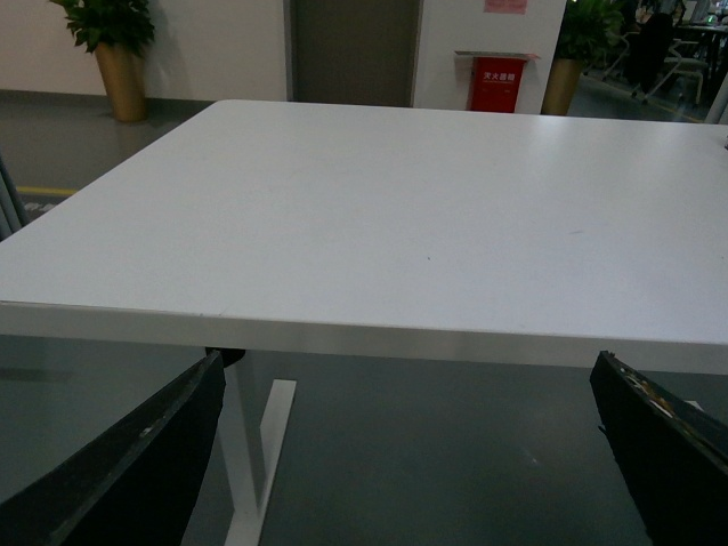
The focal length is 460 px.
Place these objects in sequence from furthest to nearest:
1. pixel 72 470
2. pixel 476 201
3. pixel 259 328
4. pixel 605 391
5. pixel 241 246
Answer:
pixel 476 201 > pixel 241 246 > pixel 259 328 > pixel 605 391 > pixel 72 470

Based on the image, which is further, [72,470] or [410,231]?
[410,231]

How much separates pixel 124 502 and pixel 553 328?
0.862 feet

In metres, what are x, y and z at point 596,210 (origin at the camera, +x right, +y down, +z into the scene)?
(0.233, -0.062, 0.455)

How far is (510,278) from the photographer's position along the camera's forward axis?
0.332 m

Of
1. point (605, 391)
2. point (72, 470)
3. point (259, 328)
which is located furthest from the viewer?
point (259, 328)

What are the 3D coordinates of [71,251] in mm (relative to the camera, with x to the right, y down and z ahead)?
(-220, -16, 339)

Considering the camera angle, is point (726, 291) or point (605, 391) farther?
point (726, 291)

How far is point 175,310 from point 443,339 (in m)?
0.166

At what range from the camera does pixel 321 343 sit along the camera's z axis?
0.927ft

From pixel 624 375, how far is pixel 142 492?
0.293 feet

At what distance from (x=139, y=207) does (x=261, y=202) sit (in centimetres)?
10.9

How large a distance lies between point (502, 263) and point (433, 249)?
55mm

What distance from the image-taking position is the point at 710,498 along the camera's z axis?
6.9cm

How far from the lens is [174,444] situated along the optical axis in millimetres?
78

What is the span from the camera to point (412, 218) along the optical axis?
16.36 inches

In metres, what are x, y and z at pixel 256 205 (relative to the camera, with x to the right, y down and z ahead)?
(-0.101, -0.063, 0.427)

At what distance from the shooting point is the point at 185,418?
0.081 m

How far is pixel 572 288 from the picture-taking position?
1.061ft

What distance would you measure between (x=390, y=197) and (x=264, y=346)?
23.0cm

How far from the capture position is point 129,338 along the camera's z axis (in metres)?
0.289

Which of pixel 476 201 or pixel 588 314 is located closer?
pixel 588 314

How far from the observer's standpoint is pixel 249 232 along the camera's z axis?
14.84 inches
